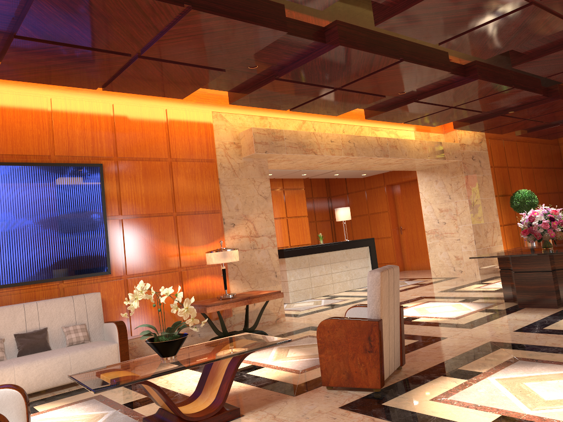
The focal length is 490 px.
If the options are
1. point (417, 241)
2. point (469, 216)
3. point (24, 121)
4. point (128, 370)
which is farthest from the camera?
point (417, 241)

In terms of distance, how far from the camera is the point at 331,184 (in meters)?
16.9

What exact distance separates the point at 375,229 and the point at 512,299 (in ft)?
26.8

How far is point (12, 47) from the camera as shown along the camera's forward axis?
4368 mm

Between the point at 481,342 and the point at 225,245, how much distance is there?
392 cm

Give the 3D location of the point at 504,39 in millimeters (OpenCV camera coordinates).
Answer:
(2552, -1738, 5577)

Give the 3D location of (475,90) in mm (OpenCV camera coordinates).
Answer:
(3032, -1574, 7621)

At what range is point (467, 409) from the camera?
333 centimetres

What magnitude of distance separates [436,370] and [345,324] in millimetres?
1027

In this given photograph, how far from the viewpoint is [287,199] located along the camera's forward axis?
13575mm

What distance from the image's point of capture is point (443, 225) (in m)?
12.1

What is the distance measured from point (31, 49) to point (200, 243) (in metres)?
3.63

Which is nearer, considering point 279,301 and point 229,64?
point 229,64

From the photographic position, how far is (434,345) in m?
5.23

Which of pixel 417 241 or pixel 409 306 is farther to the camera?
pixel 417 241

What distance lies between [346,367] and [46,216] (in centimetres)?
405

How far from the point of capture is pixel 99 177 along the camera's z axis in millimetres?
6391

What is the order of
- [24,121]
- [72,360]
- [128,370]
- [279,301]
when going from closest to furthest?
[128,370], [72,360], [24,121], [279,301]

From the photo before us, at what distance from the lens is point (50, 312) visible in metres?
5.56

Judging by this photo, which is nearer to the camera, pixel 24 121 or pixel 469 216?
pixel 24 121

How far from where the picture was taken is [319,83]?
6.36 metres

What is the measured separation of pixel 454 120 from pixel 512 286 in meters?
3.71

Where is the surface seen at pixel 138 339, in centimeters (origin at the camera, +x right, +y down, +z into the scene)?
(-190, 197, 648)
